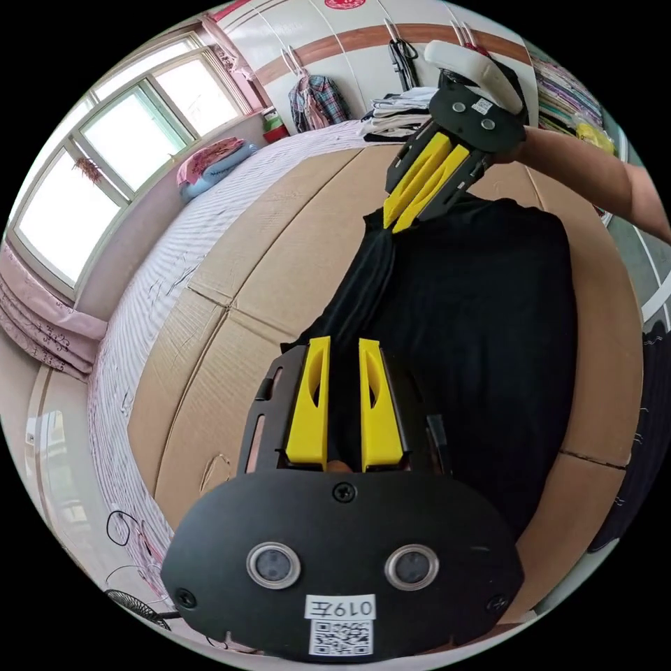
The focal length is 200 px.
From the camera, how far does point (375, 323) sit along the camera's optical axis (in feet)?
0.766

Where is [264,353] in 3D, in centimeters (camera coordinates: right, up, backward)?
(-11.2, -2.1, -28.5)

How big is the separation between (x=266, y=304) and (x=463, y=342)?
0.298 meters

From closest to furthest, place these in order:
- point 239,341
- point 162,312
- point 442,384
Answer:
1. point 442,384
2. point 239,341
3. point 162,312

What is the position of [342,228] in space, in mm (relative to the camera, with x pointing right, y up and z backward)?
(8, 210, -340)

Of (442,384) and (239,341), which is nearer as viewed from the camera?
(442,384)

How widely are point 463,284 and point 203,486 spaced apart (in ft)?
1.663

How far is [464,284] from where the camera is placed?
210 millimetres

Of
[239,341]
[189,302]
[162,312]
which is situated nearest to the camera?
[239,341]

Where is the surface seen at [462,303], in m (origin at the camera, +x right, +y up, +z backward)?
(0.145, 0.042, -0.203)

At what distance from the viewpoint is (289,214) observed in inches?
16.99

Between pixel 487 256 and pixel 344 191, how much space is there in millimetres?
363

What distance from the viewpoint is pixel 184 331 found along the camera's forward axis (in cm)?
39.5

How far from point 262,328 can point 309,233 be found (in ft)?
0.716

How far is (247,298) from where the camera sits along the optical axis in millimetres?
349

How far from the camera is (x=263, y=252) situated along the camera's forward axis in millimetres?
394

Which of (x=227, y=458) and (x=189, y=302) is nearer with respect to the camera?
(x=227, y=458)

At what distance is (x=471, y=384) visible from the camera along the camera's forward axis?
0.556ft

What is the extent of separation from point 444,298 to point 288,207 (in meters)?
0.468

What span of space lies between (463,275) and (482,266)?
0.112 feet

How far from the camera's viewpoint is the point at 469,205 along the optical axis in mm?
242

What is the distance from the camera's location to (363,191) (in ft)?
1.230

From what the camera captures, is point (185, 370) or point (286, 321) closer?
point (286, 321)
